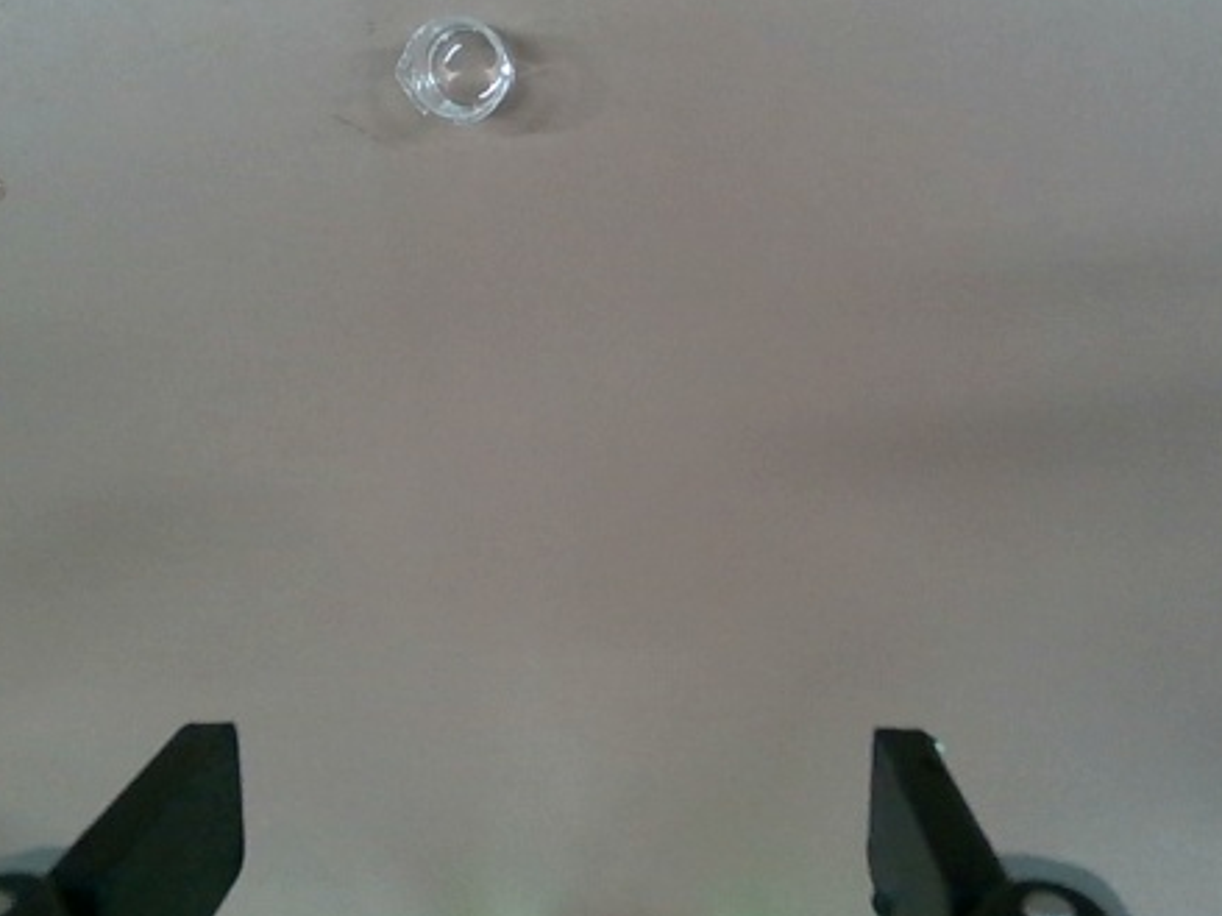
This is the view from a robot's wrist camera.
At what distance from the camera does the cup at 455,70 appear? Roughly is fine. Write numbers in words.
Five hundred forty-six millimetres.

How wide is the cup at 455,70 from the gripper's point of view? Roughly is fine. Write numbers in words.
Sixty-one millimetres.

